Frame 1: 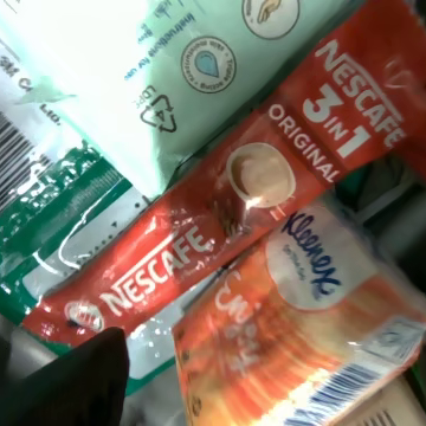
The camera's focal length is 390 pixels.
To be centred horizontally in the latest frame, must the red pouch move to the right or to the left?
left

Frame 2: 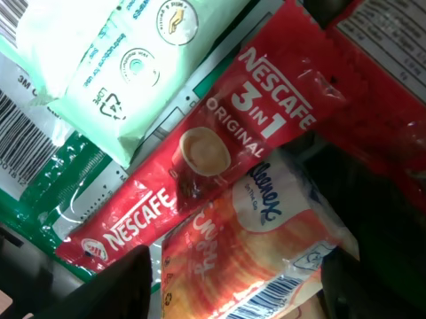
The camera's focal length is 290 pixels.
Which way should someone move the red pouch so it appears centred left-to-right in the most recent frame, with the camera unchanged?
left

